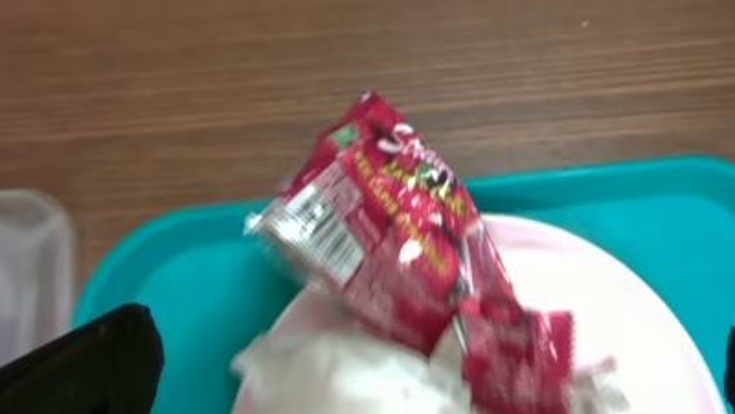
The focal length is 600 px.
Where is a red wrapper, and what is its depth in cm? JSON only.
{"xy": [373, 219], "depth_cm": 21.4}
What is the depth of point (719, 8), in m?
0.312
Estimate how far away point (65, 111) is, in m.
0.275
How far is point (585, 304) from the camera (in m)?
0.232
